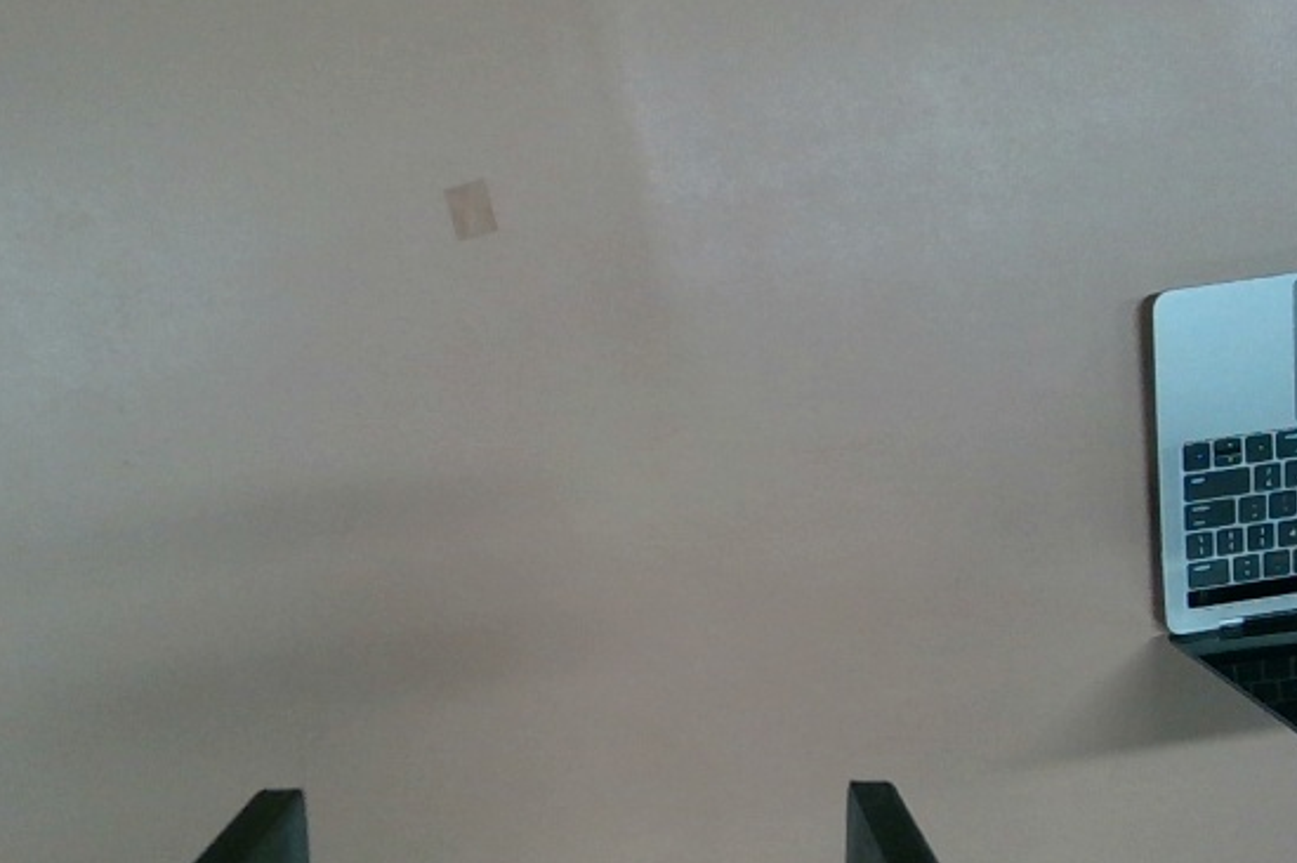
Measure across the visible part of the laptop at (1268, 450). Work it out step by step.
Real span ≈ 24.4 cm
Edges: (1268, 277), (1268, 708)
Apparent span = 708 − 277 = 431 px
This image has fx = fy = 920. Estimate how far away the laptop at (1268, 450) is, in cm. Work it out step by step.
Distance from the camera = focal length × real span ÷ apparent span = 920 × 24.4 ÷ 431 = 52.1 cm
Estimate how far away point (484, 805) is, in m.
0.571
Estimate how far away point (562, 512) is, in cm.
54.2
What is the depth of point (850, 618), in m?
0.557
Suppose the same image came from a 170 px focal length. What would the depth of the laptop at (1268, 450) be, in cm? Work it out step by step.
Distance from the camera = focal length × real span ÷ apparent span = 170 × 24.4 ÷ 431 = 9.6 cm
